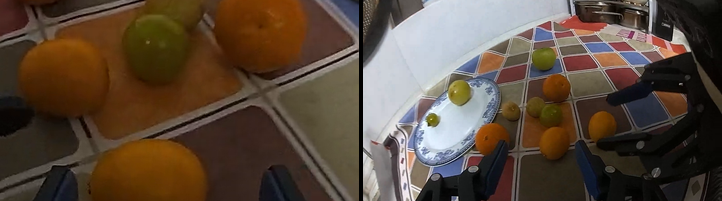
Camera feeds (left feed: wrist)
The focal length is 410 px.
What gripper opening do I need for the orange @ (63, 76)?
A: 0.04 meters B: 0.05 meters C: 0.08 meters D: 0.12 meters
A
